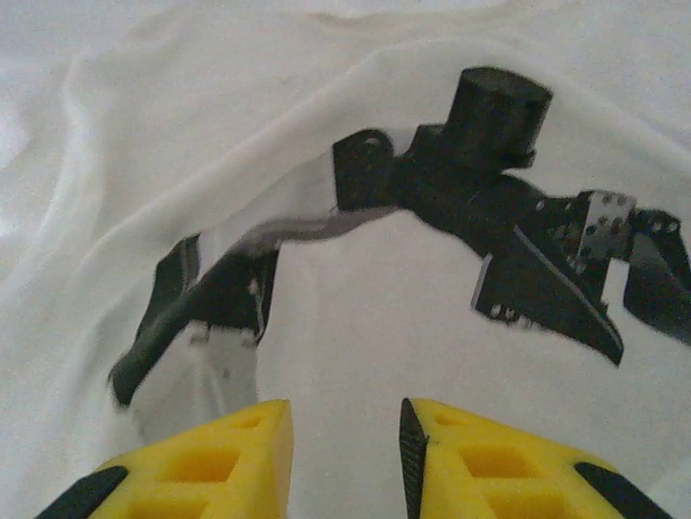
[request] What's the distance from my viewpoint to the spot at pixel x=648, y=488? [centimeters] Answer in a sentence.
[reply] Along the camera's viewing axis, the spot at pixel x=648, y=488 is 11.8 cm out.
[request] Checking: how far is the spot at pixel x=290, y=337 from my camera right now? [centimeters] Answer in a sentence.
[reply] The spot at pixel x=290, y=337 appears at a camera distance of 15.2 cm.
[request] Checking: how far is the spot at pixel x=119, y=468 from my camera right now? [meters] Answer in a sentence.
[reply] Measured from the camera, the spot at pixel x=119, y=468 is 0.064 m away.
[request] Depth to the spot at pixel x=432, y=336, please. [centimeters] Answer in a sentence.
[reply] The spot at pixel x=432, y=336 sits 14.5 cm from the camera.
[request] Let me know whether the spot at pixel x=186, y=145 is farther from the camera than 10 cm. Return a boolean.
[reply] True
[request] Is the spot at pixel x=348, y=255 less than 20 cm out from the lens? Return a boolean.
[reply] True
